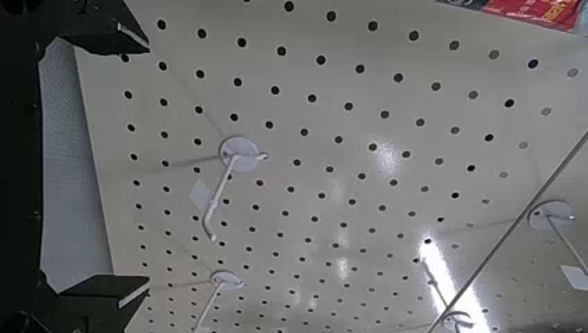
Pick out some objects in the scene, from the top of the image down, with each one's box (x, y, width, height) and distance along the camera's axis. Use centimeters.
white pegboard: [78, 0, 510, 333]; 24.2 cm
white metal hook: [202, 136, 67, 105]; 25.7 cm
white metal hook: [528, 200, 60, 91]; 27.1 cm
white metal hook: [191, 271, 53, 62]; 34.6 cm

